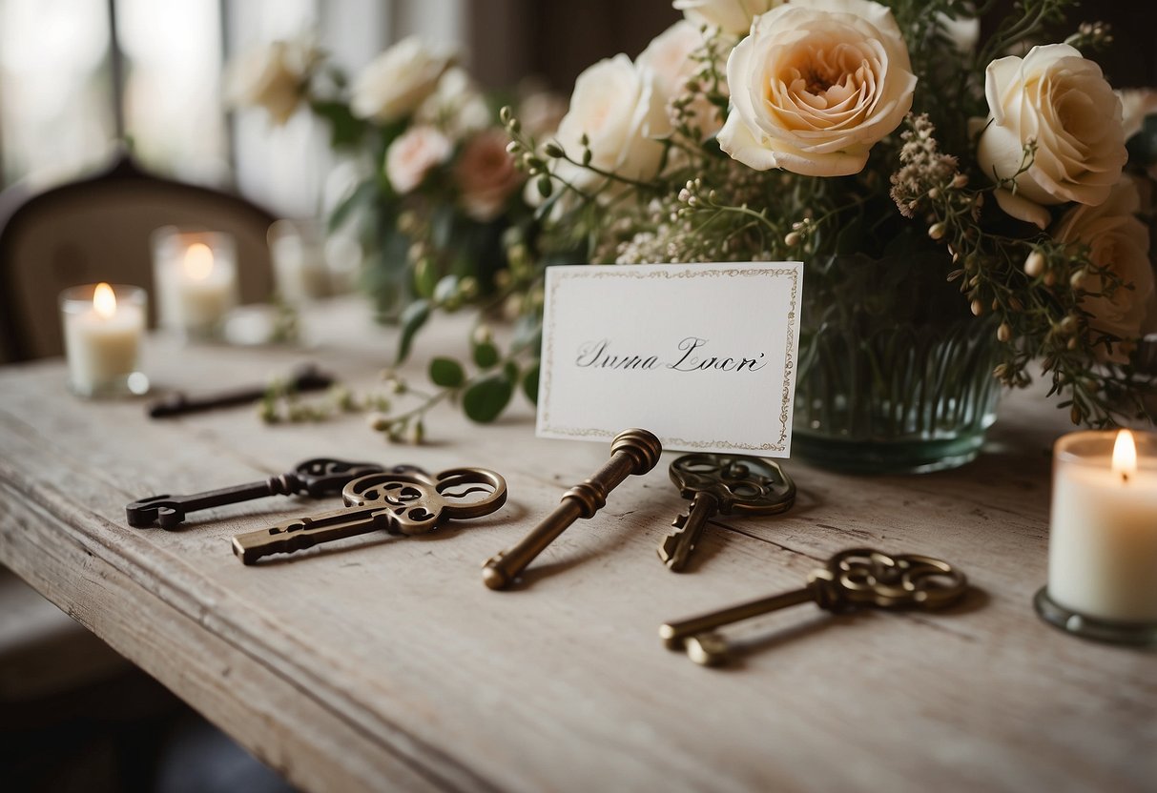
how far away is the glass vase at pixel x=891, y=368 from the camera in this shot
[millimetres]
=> 569 mm
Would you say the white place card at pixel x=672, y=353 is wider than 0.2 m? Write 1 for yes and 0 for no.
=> 0
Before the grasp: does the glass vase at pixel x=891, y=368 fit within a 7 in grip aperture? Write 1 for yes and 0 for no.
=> 1
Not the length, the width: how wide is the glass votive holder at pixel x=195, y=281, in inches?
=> 2 in
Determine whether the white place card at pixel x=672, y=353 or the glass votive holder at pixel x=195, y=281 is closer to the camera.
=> The white place card
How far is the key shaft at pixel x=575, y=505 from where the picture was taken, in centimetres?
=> 52 cm
